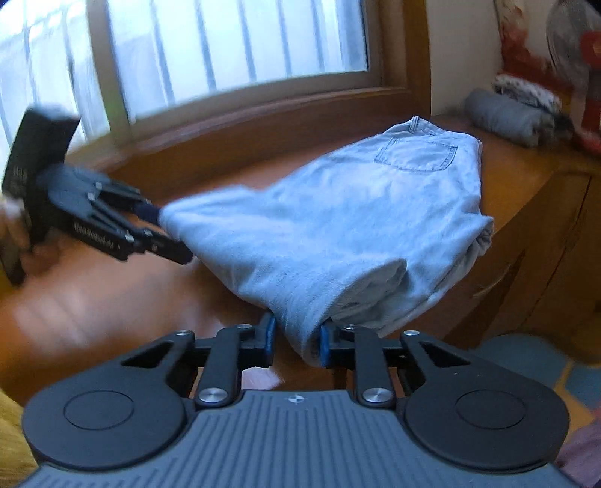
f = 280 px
Query: From this vantage point, how far off is the wooden table at (94, 300)? (Unit: centimetres) Just the number.
Result: 24.6
Query: From this vantage point, how far off is point (91, 280)? (Unit: centimetres) Just the number.
Result: 27.9
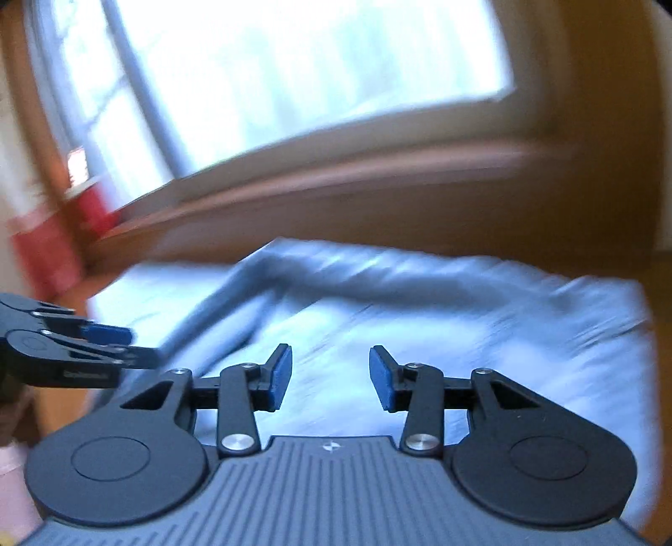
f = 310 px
Query: From this vantage point, how far off is point (360, 507)? (Unit: centimetres) Just the number.
Result: 4.2
Query: From this vantage point, how far off is point (497, 496)? (Unit: centimetres) Just the number.
Result: 4.1
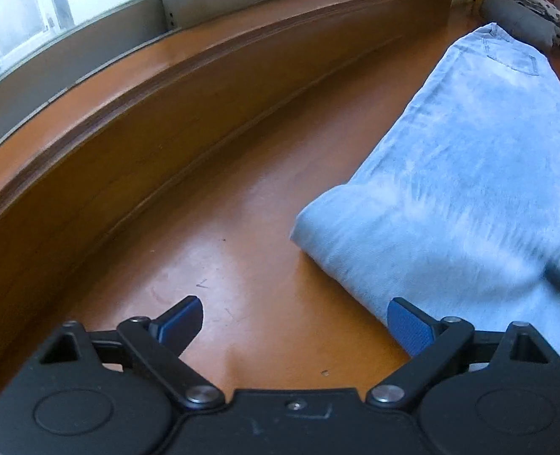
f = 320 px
Query: From this vantage point, how far off is point (182, 74)? (Unit: centimetres) Just the number.
Result: 21.1
Query: From this vantage point, how far off is the wooden desk at (202, 242)? (Unit: centimetres) Just the number.
Result: 22.3
